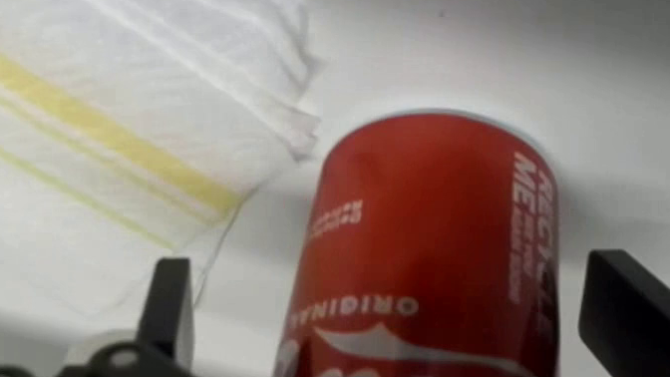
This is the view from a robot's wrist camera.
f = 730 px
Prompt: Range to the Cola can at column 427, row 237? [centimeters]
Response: 14.6

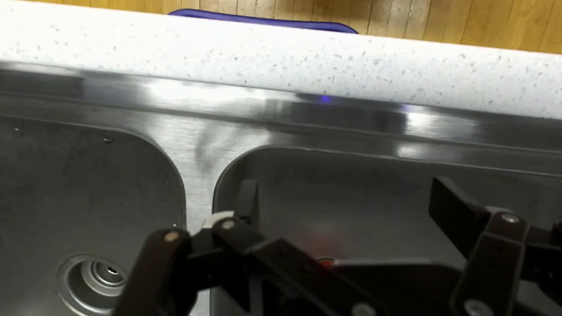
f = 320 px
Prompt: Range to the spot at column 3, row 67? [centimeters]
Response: 22.0

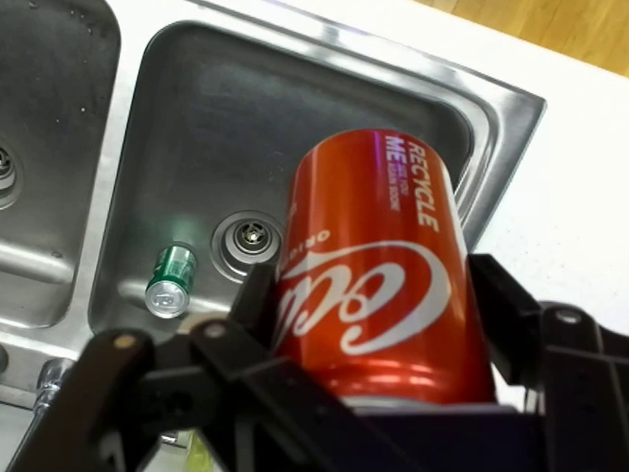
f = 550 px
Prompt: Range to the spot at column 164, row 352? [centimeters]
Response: 11.8

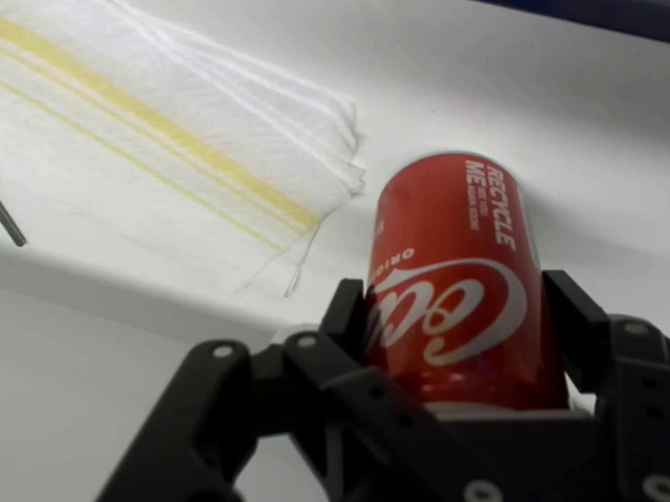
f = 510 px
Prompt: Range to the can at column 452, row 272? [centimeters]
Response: 14.1

